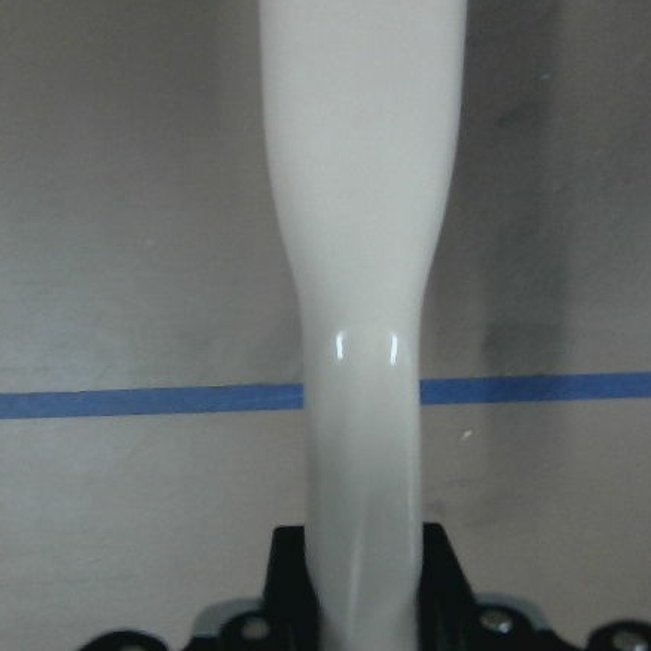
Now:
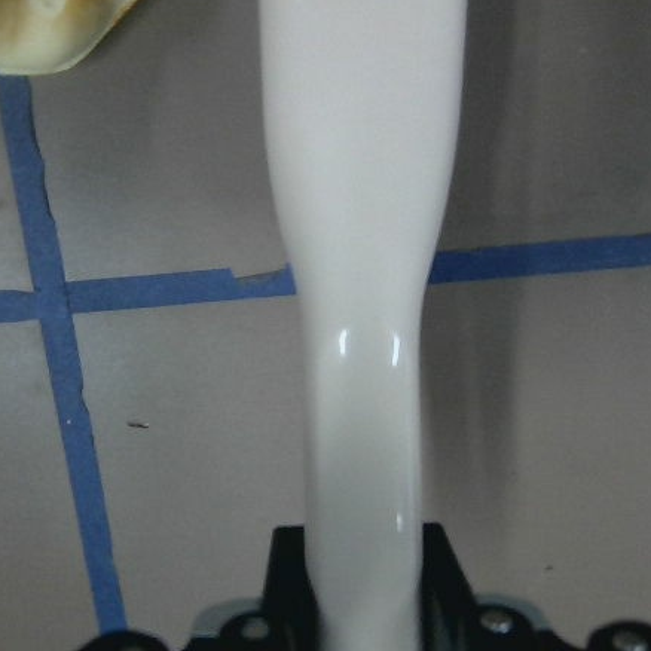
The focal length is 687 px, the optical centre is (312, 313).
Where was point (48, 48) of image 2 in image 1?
out of view
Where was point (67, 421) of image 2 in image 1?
out of view
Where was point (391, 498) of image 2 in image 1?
moved
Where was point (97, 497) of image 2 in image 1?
out of view
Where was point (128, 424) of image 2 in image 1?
out of view
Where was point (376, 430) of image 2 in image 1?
moved
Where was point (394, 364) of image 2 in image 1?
moved
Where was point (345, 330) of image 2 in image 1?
moved
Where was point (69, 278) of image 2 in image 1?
out of view
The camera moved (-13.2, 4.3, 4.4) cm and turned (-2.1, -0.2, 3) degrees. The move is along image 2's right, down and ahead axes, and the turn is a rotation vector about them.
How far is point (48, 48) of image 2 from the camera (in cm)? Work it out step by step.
Match in image 1: out of view, so can't triangulate
Depth by eye ≈ 16.6 cm
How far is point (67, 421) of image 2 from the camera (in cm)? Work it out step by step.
Match in image 1: out of view, so can't triangulate
Depth by eye ≈ 21.6 cm
